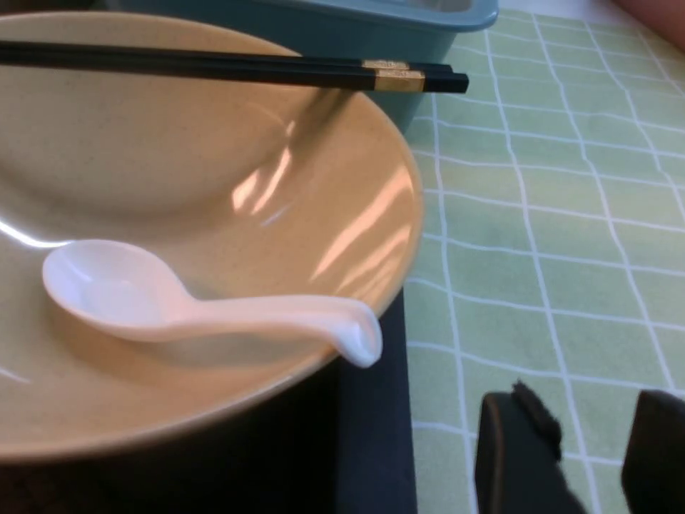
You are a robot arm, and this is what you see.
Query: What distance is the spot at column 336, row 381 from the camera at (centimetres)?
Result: roughly 22.7 centimetres
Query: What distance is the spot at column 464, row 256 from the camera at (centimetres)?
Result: roughly 33.6 centimetres
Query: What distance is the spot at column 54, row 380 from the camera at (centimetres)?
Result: roughly 23.9 centimetres
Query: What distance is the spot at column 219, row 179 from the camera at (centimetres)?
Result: roughly 29.6 centimetres
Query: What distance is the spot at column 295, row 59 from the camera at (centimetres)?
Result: roughly 25.3 centimetres
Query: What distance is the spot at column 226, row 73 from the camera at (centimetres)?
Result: roughly 25.1 centimetres
